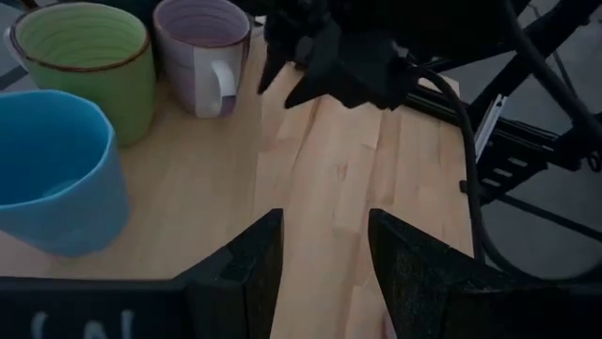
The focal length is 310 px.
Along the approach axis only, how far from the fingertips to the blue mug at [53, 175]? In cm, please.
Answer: Approximately 12.8 centimetres.
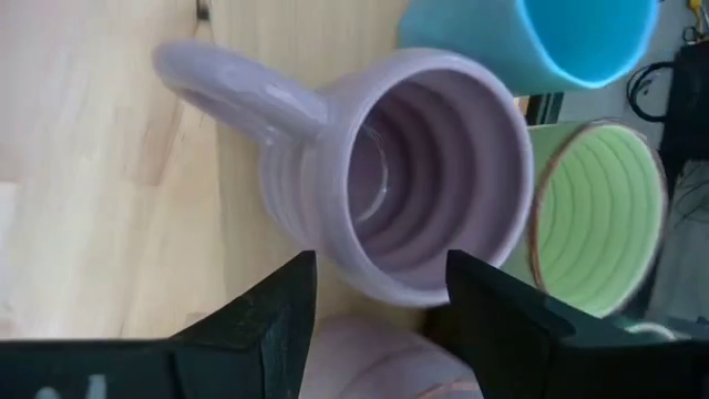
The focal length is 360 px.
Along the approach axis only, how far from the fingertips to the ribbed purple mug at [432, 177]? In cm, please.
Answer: Approximately 6.3 centimetres.
